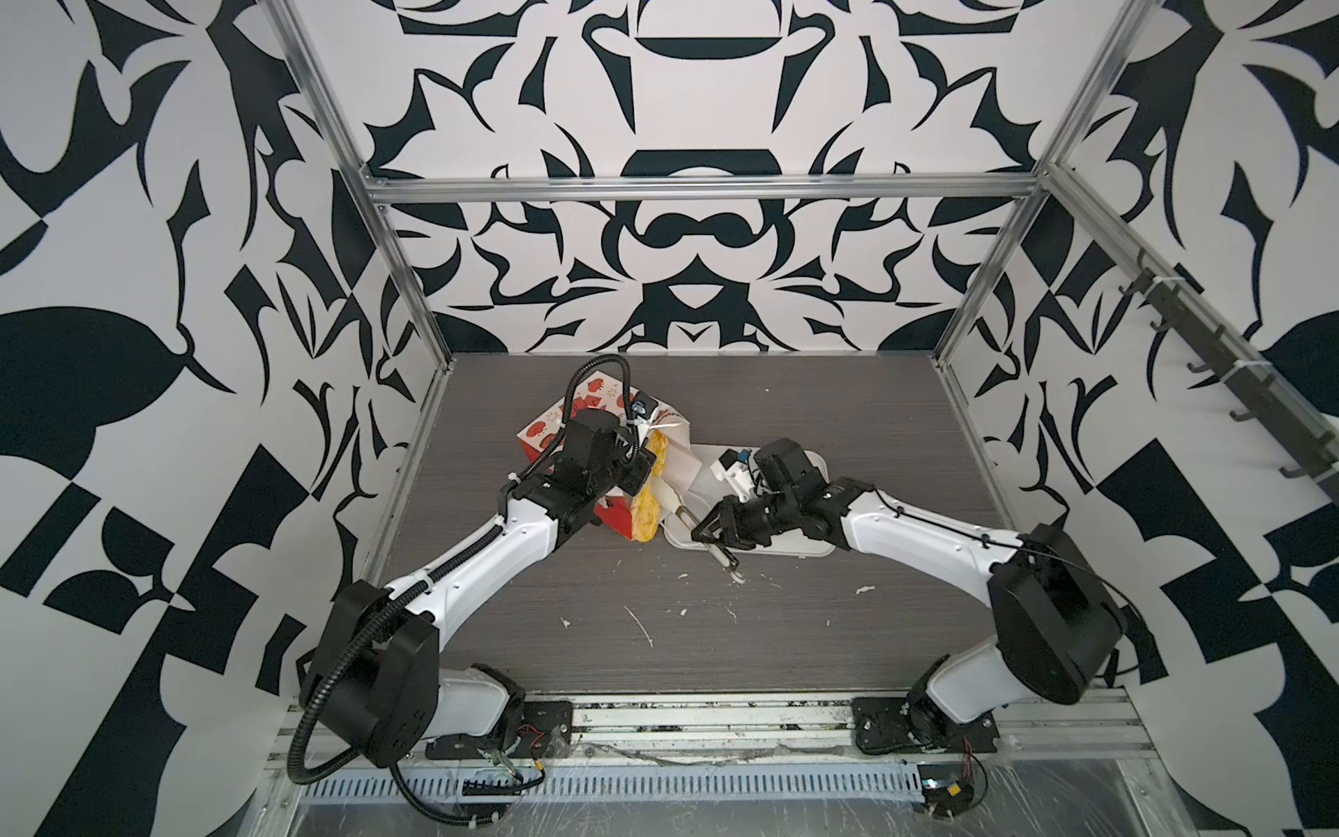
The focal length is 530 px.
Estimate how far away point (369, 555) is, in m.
0.974
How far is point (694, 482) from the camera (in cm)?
96.8
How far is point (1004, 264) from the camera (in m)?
1.052
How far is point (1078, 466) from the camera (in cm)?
86.9
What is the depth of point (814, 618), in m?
0.855
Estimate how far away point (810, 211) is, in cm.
100.9
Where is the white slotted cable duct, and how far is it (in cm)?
(429, 785), 71.0 cm
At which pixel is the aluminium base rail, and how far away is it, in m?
(1092, 727), 0.762 m
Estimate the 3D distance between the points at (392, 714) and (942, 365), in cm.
126.1
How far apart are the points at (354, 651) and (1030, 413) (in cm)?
109.3
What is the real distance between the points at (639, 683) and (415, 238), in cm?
91.5
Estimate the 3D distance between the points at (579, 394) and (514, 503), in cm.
45.7
